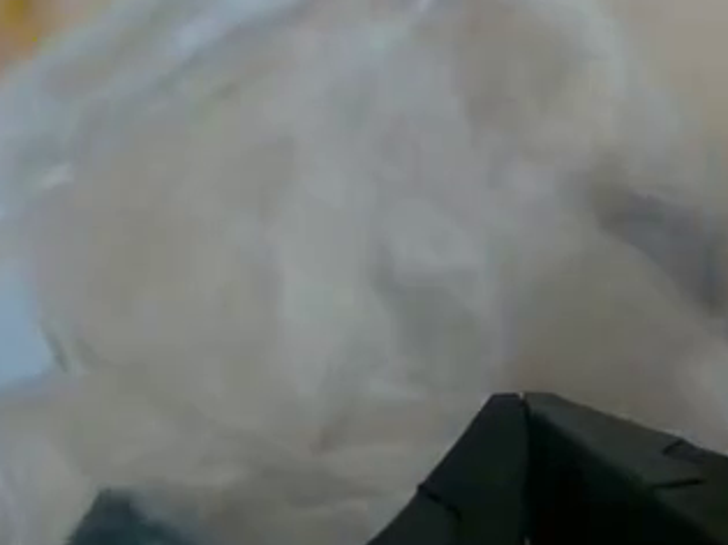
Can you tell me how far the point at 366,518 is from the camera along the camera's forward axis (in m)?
0.111

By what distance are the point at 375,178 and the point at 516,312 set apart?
31 mm

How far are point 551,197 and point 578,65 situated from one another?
0.069ft

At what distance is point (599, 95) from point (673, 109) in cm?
1.1

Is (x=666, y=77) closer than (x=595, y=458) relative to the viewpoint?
No

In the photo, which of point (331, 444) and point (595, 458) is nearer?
point (595, 458)

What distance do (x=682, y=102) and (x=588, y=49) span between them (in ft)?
0.055

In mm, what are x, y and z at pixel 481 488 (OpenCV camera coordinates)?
(12, 21, 72)

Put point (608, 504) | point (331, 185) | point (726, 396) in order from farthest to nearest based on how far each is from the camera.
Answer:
point (331, 185) > point (726, 396) > point (608, 504)

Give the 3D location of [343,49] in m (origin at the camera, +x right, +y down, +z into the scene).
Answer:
(-0.003, -0.037, 0.126)

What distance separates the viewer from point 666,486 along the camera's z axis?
0.218 feet

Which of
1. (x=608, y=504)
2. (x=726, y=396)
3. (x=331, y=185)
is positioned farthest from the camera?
(x=331, y=185)

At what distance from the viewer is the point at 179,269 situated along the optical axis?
0.126m

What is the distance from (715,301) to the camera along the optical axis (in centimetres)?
10.2

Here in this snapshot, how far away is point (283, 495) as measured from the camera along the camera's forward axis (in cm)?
11.5

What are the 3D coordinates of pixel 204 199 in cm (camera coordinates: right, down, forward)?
(-2.6, -1.2, 12.8)

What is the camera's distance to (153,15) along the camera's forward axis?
0.137 metres

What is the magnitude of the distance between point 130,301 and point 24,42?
2.13 inches

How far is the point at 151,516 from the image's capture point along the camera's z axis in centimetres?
12.0

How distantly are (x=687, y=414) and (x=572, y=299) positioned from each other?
2.3 cm

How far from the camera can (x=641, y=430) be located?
8.8 centimetres

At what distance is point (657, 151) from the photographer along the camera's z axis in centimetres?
10.7

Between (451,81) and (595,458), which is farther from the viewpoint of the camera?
(451,81)
